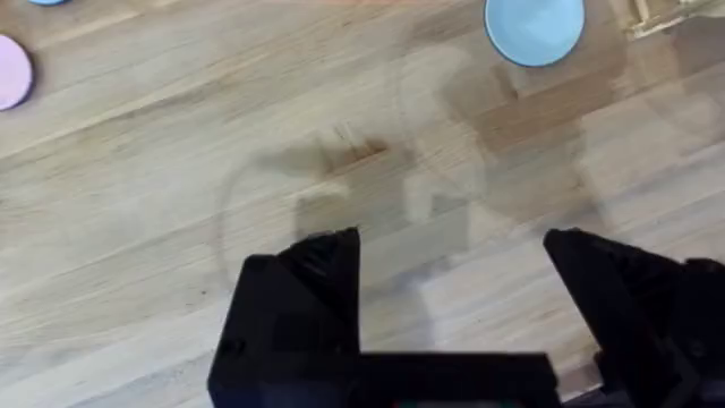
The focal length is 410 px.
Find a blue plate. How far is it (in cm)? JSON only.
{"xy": [535, 27], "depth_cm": 47.0}
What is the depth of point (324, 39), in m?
0.459
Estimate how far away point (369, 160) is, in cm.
46.8
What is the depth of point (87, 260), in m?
0.451
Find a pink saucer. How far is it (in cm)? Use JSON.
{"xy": [16, 68], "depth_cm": 43.2}
